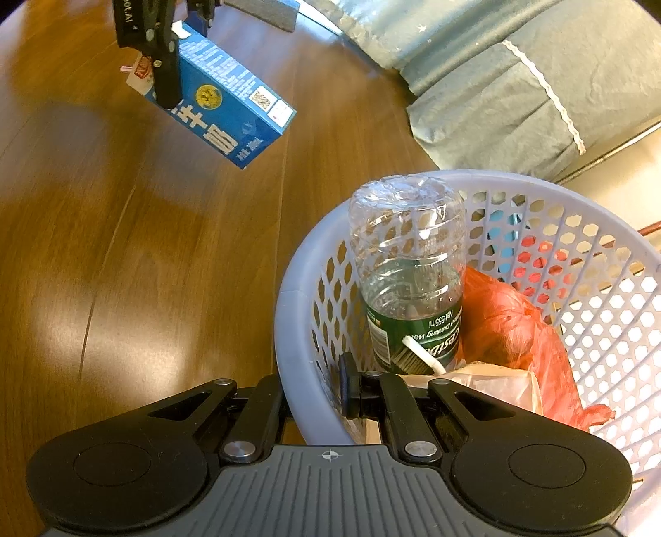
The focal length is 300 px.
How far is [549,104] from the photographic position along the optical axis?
1.759 ft

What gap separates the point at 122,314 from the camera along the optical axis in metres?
0.213

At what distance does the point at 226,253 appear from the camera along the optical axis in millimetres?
294

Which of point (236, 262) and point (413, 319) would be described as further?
point (236, 262)

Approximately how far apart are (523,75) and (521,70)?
0.015m

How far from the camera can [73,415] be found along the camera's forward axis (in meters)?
0.165

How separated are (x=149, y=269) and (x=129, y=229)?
0.136 feet

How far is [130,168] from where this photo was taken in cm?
25.3

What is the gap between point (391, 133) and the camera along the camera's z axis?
685 millimetres

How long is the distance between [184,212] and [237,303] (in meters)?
0.100

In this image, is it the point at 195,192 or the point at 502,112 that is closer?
the point at 195,192

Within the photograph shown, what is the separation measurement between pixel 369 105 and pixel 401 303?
28.50 inches

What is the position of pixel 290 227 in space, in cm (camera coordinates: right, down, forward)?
(-3.5, -8.4, 36.0)

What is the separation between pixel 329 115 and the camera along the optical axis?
1.736ft

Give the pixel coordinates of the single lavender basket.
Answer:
(288, 313)

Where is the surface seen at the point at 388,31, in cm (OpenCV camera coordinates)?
(19.8, -80.2, 70.8)

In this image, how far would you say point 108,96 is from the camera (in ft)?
0.836
